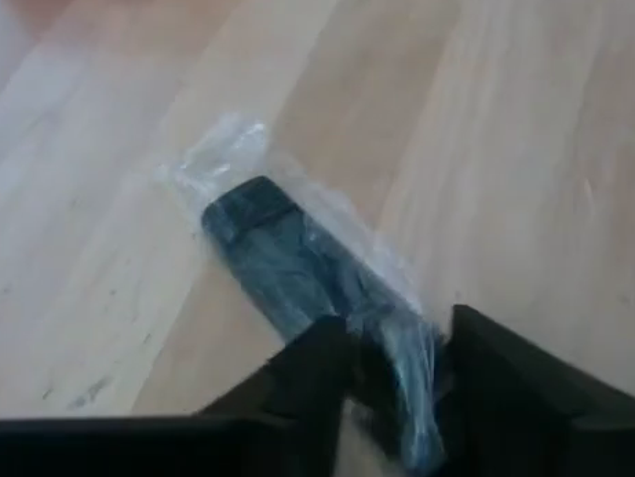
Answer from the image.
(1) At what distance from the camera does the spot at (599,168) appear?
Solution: 8.9cm
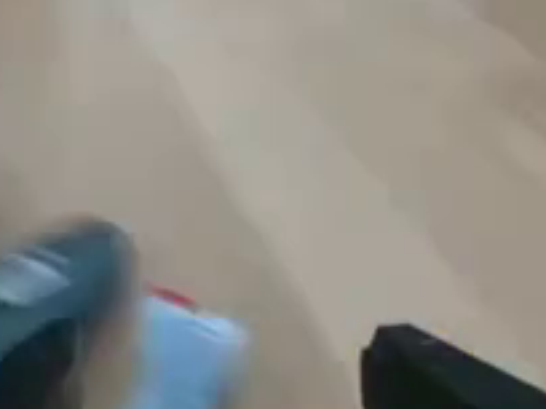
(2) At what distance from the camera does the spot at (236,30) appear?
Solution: 42.7cm
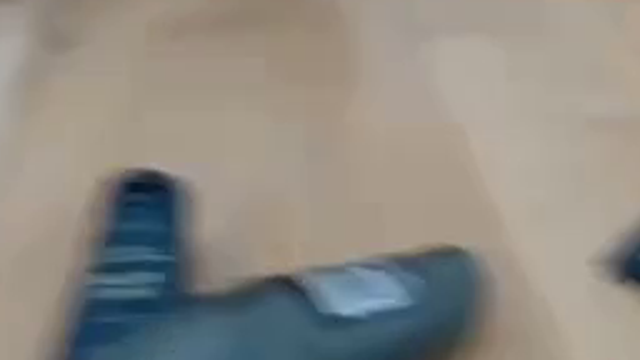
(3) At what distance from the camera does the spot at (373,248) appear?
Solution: 28.4cm
